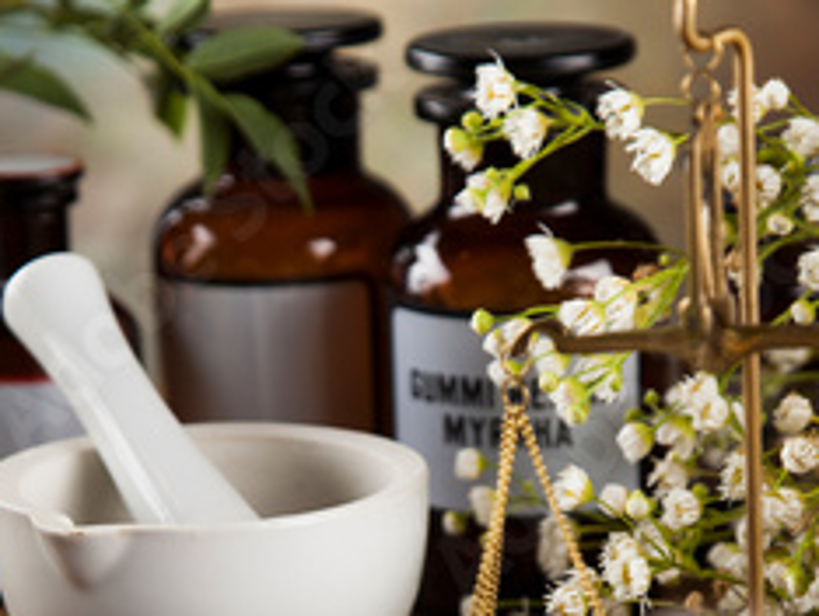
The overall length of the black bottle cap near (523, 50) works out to 2.3 in.
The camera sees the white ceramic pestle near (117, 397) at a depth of 33.4 in.
